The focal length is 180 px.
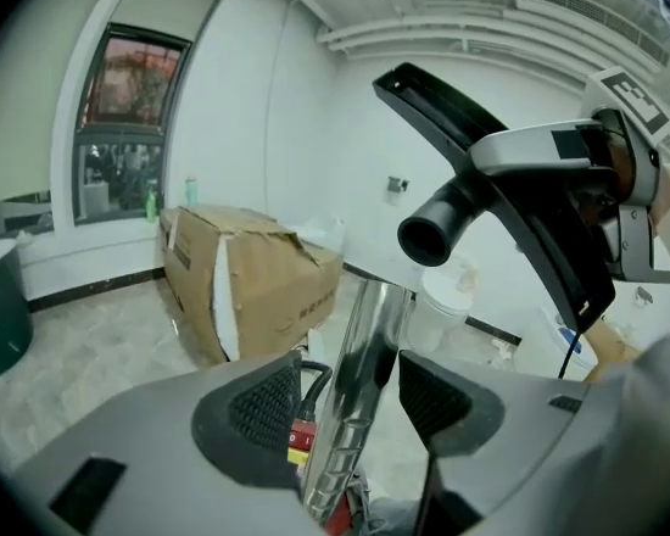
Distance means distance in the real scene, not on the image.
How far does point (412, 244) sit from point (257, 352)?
82.8 cm

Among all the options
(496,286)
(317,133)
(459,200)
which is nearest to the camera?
(459,200)

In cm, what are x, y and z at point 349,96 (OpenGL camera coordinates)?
(11.8, 189.2, -157.3)

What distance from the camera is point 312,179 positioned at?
2.054 meters

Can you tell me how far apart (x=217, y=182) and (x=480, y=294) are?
245.2 cm

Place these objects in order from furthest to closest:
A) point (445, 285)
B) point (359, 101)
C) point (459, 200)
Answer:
point (359, 101) > point (445, 285) > point (459, 200)

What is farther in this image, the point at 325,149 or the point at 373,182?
the point at 325,149

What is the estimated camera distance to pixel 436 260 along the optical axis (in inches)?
4.01

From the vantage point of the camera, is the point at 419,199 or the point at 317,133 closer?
the point at 419,199

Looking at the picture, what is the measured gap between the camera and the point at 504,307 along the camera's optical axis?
1.266 metres

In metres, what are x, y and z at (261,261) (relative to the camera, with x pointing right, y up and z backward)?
(-0.252, 0.022, -0.610)

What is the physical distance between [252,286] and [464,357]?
1.485m

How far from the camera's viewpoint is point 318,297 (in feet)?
3.356

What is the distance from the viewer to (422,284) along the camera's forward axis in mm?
1033

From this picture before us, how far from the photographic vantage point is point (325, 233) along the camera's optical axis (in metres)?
1.640

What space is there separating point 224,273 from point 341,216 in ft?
5.270

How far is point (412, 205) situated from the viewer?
1552mm

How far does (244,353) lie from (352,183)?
176.3 centimetres

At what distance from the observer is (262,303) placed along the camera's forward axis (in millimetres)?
652

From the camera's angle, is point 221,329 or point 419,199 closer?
point 221,329

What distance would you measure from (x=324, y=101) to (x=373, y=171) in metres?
1.073

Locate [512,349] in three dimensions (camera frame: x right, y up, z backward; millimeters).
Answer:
(1632, -782, -1198)

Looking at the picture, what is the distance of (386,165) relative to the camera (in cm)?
157.9
